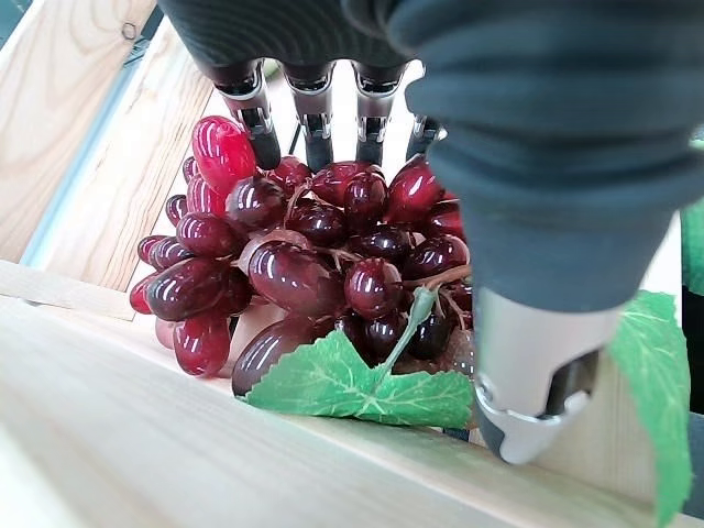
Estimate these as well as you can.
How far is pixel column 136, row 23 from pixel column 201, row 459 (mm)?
about 371 millimeters
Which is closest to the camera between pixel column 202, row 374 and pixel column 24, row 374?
pixel column 24, row 374
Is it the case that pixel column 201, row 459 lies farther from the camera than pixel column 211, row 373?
nope
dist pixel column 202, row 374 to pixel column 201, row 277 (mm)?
about 34 millimeters
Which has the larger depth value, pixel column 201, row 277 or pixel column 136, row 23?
pixel column 136, row 23
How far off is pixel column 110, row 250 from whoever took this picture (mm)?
about 276 millimeters
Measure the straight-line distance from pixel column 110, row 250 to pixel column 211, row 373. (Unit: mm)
about 218 millimeters
